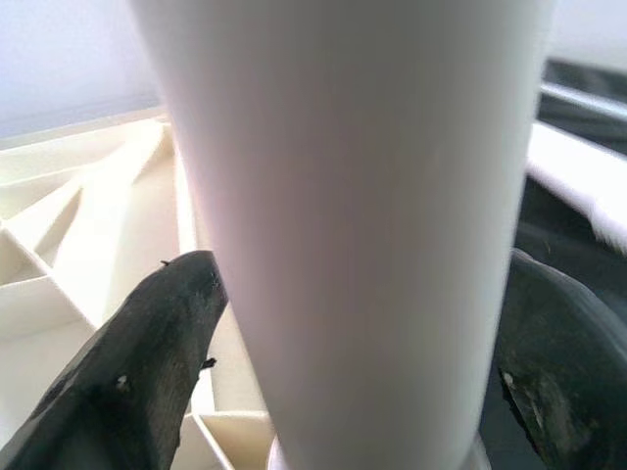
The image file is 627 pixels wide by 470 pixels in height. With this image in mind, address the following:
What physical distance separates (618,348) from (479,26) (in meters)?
0.05

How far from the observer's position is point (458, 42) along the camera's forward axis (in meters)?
0.04

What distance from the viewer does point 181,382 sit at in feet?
0.22

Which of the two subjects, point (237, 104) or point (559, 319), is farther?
point (559, 319)

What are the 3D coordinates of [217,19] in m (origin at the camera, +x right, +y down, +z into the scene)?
(-0.008, -0.018, 0.035)

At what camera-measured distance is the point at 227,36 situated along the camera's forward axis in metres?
0.04

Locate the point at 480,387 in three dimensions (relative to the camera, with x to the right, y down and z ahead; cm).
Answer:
(3.1, 3.0, 7.4)

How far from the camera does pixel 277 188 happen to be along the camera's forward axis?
40mm

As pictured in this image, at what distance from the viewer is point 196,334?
0.07 m

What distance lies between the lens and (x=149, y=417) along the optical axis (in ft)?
0.20

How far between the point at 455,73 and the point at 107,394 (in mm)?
61

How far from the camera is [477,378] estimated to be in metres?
0.07

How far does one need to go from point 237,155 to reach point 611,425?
66 mm

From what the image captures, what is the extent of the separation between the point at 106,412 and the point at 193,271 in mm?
26

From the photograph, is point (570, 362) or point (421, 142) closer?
point (421, 142)

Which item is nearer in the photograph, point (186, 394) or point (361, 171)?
point (361, 171)

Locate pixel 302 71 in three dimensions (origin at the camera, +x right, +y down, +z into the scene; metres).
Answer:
(-0.001, -0.013, 0.034)

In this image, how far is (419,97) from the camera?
0.04 metres

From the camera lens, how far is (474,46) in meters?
0.05
